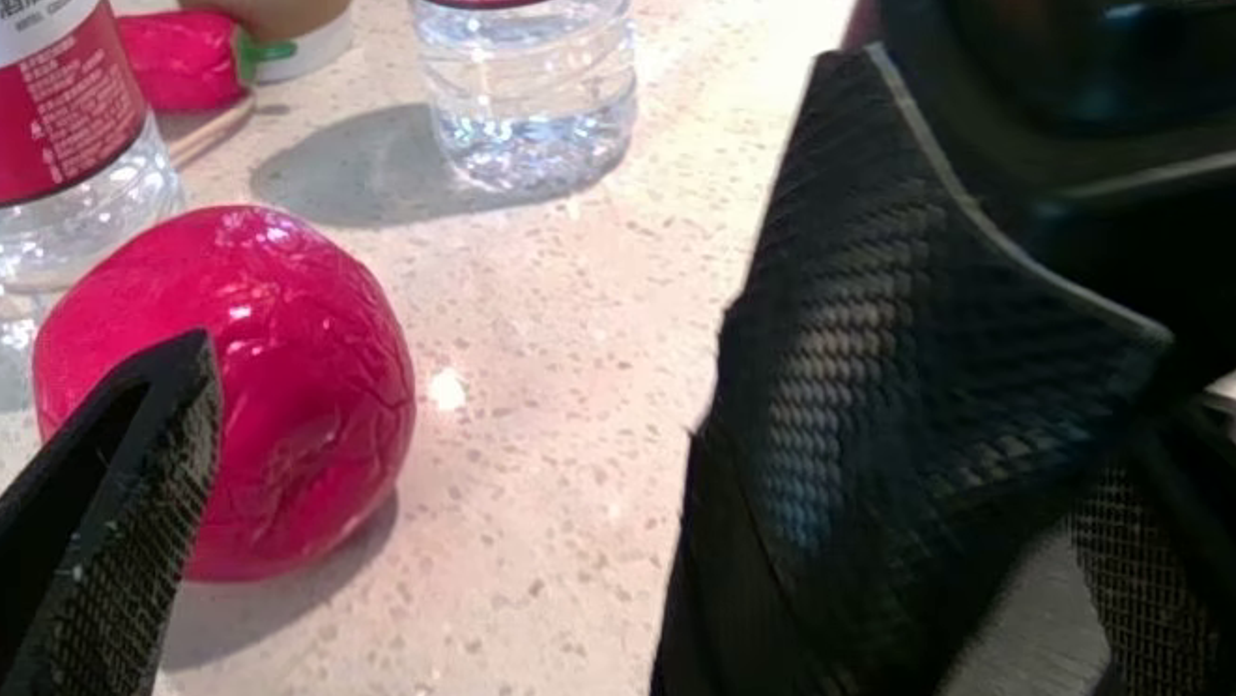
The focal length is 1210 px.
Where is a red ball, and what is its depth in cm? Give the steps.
Pixel: (234, 270)
Endpoints: (108, 258), (369, 513)
Apparent size = √((369 - 108)² + (513 - 258)²) = 365 px
True size ≈ 7.5 cm
Depth = focal length · true size / apparent size = 1210 · 7.5 / 365 = 24.9 cm
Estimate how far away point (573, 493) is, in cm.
28.7
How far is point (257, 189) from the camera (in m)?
0.393
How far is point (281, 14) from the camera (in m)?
0.422
